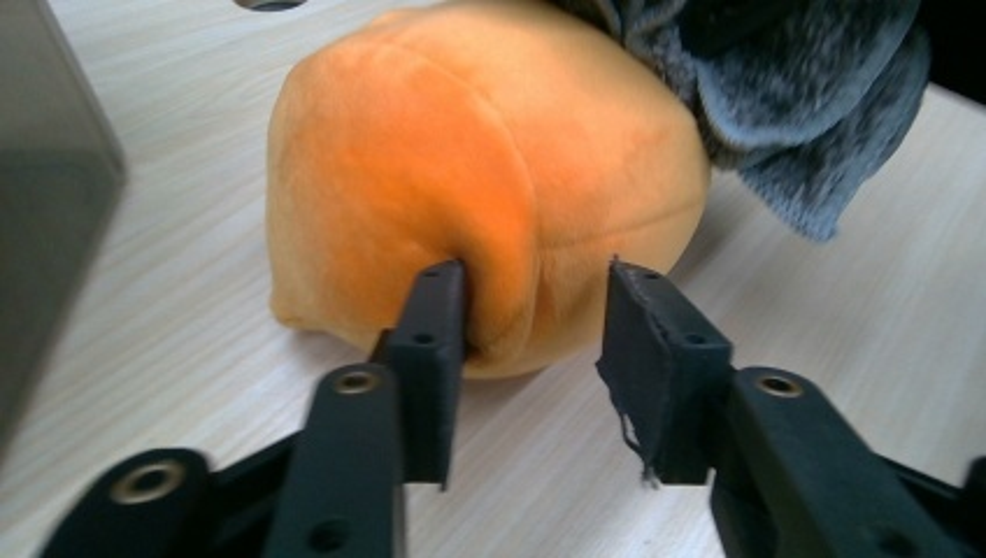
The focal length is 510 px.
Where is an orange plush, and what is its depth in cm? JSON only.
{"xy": [484, 142], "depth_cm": 9.6}
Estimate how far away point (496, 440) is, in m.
0.167
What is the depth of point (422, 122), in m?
0.098
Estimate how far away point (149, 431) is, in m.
0.159
